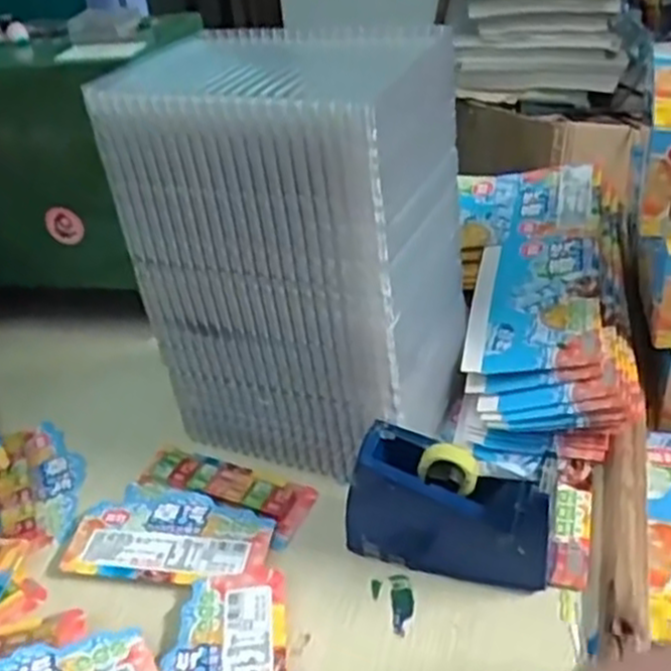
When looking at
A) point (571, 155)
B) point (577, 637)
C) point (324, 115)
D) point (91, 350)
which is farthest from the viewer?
point (571, 155)

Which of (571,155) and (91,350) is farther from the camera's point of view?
(571,155)

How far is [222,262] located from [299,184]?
3.55 inches

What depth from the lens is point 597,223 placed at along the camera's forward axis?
0.759 m

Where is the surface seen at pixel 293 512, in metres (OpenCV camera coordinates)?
(-0.031, 0.132, 0.596)

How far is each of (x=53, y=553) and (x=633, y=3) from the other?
2.100 meters

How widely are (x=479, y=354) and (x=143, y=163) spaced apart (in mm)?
304

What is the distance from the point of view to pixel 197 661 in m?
0.495

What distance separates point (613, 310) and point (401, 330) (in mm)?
187

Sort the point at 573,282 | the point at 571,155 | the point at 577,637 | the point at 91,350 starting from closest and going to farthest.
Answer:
the point at 577,637, the point at 573,282, the point at 91,350, the point at 571,155

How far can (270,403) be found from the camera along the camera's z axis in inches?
23.33

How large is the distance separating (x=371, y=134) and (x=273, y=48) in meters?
0.203

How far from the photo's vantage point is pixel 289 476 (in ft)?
2.073

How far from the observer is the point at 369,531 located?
1.800ft

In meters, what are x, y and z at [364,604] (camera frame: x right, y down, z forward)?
(0.019, 0.178, 0.530)

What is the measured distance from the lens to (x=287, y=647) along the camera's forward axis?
501 mm

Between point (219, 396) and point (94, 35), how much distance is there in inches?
13.93

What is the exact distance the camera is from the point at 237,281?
0.536m

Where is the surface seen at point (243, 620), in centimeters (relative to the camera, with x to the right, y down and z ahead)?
(-5.9, 18.4, 51.5)

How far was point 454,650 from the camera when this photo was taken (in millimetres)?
498

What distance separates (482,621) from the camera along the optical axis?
0.514 m

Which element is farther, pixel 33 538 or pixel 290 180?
pixel 33 538

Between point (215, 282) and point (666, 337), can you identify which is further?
point (666, 337)
